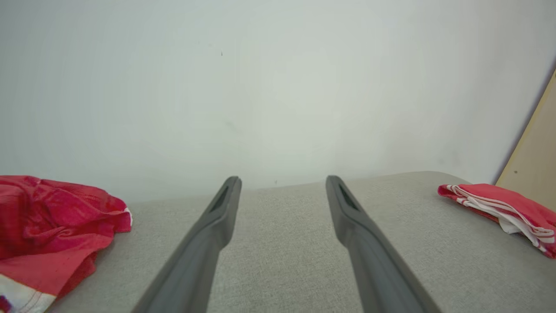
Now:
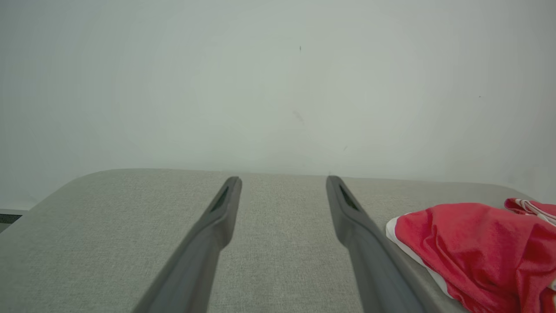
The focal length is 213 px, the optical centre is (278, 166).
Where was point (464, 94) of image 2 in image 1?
[388, 92]
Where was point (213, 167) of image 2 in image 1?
[142, 196]
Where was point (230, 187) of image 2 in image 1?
on the gripper
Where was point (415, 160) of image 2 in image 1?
[356, 158]
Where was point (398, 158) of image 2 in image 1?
[339, 158]
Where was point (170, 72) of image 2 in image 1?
[68, 92]
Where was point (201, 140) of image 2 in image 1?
[121, 166]
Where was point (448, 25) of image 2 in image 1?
[365, 27]
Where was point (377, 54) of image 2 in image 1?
[303, 58]
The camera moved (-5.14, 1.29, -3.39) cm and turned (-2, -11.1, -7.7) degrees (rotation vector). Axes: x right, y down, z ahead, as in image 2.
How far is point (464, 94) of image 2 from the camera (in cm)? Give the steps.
In image 1: (388, 92)
Lens distortion: too large to triangulate
Estimated depth ≈ 60.6 cm
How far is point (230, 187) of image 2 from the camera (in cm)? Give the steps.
In image 1: it moves with the camera, so can't triangulate
Estimated depth ≈ 9.7 cm
